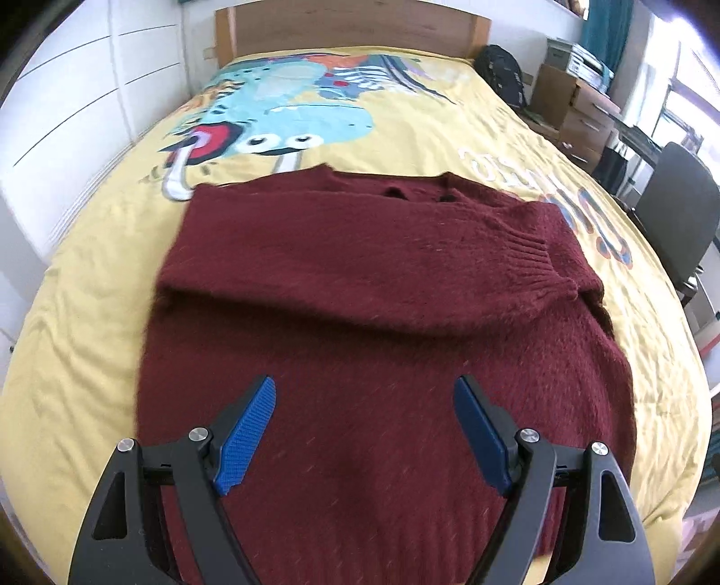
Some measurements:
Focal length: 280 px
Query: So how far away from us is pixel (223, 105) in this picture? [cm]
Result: 60.0
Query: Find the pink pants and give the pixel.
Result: No pink pants in view.
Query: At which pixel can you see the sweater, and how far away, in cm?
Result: (386, 315), 19.9 centimeters
